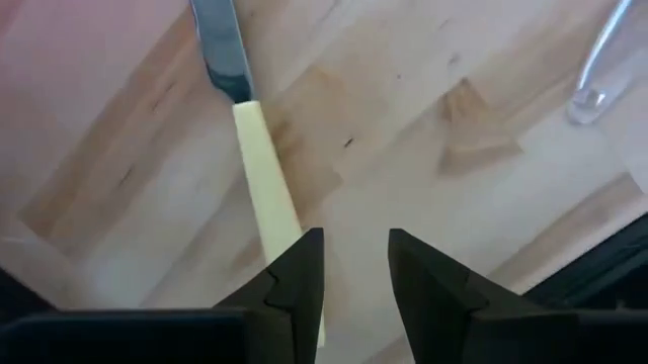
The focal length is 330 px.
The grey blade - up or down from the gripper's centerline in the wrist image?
Up
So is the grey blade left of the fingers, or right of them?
Left
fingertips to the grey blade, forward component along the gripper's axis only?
4 cm
